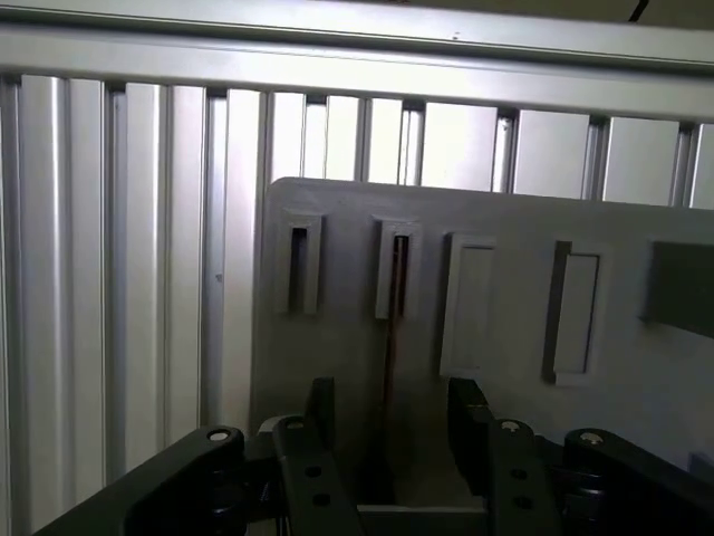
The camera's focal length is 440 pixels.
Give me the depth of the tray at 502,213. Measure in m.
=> Roughly 0.176 m from the viewpoint.
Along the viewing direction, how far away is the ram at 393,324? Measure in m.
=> Maybe 0.174 m.
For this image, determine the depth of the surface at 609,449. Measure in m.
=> Approximately 0.100 m.
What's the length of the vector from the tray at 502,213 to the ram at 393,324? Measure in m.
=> 0.062 m or so.
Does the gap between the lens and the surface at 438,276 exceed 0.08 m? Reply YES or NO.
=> YES
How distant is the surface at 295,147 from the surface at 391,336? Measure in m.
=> My estimate is 0.085 m.
